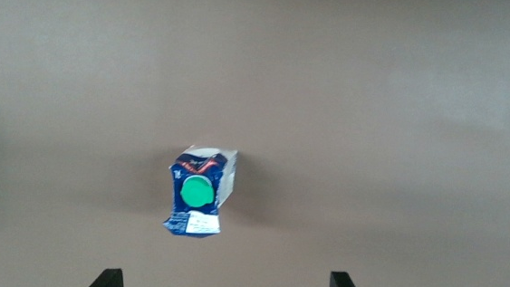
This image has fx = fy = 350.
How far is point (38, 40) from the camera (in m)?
0.54
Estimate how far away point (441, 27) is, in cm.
53.7
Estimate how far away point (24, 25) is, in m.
0.54
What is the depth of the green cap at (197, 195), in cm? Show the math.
True span ≈ 3.5 cm
Endpoints: (190, 176), (202, 206)
Apparent span = √((202 − 190)² + (206 − 176)²) = 32 px
Distance = focal length × true span ÷ apparent span = 350 × 3.5 ÷ 32 = 38.3 cm
